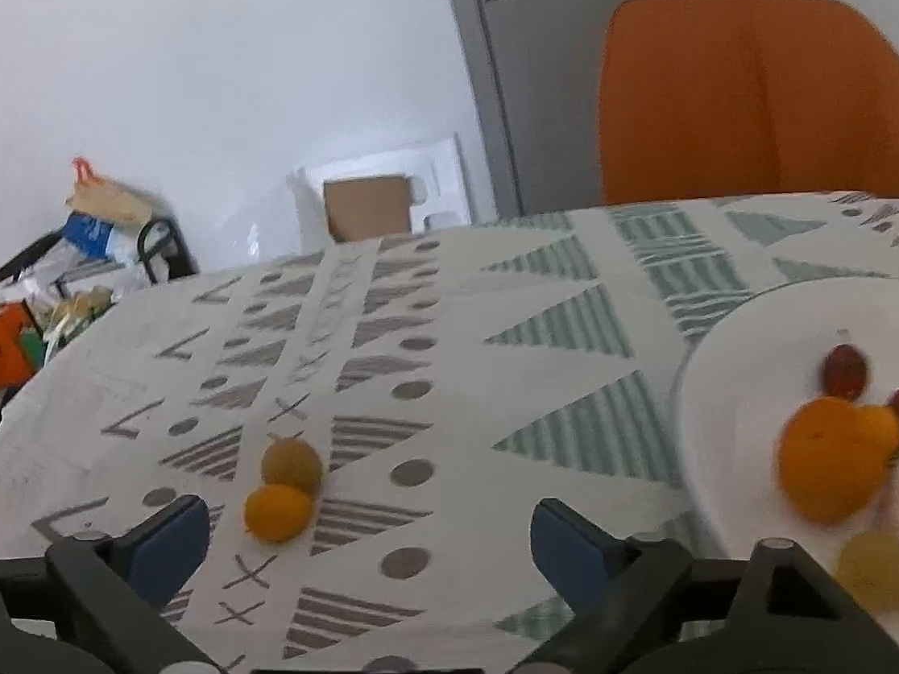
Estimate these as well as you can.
Pushed sideways the short way to the frame's border, which border does the small orange fruit located at 276,513 hit, left or right?
A: left
B: right
Answer:
A: left
Which object has less sideways clearance from the picture's right border, the small orange fruit located at 276,513 or the dark red fruit located at 844,371?
A: the small orange fruit
B: the dark red fruit
Answer:
B: the dark red fruit
If the image were cropped to keep only x >= width / 2, would the part of the white plate located at 755,368 be cut out?
A: no
B: yes
Answer:
A: no
